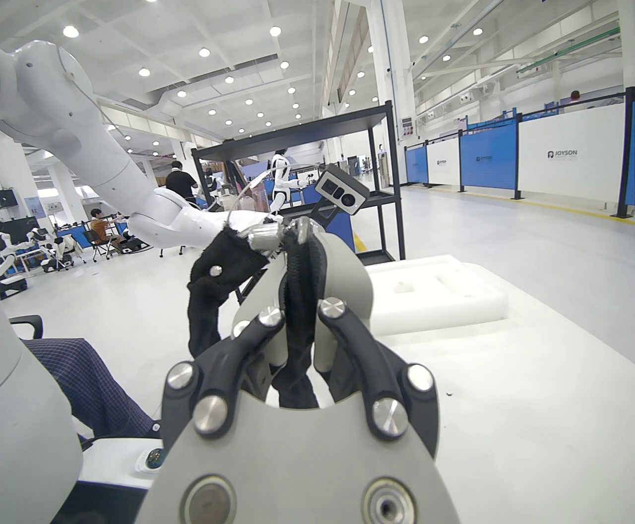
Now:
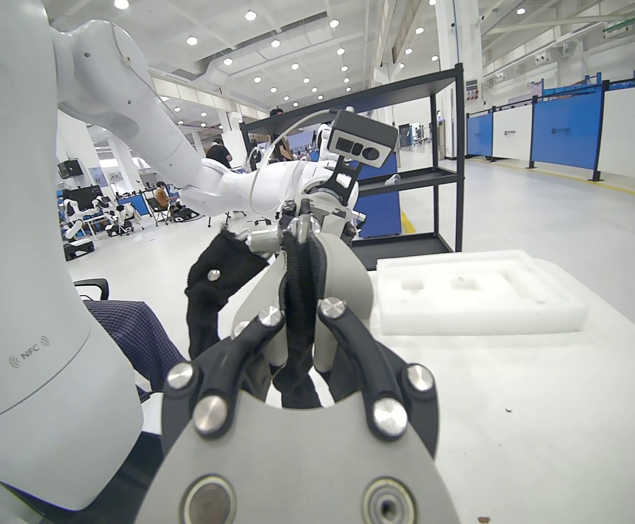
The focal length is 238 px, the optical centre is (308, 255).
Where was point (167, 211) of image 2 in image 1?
[109, 244]
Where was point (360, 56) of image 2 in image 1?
[309, 95]
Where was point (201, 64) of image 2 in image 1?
[154, 95]
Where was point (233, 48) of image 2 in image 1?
[187, 82]
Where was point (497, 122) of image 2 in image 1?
[430, 154]
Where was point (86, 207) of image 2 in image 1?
[19, 240]
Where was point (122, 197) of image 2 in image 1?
[61, 229]
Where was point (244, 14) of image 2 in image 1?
[198, 51]
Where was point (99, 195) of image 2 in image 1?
[35, 227]
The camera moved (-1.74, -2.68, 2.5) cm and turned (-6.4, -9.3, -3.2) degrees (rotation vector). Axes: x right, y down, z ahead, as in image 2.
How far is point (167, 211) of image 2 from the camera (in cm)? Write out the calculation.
Same point in image 1: (109, 244)
Lens distortion: small
With the camera's turn undone = (109, 244) rotated by (6.4, 9.3, 3.2) degrees = (167, 211)
Shift in x = 167 − 167 = 0 px, too small to triangulate
Estimated depth ≈ 475.6 cm
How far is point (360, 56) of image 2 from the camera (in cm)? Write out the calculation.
Same point in image 1: (309, 95)
Lens distortion: too large to triangulate
Estimated depth ≈ 525.6 cm
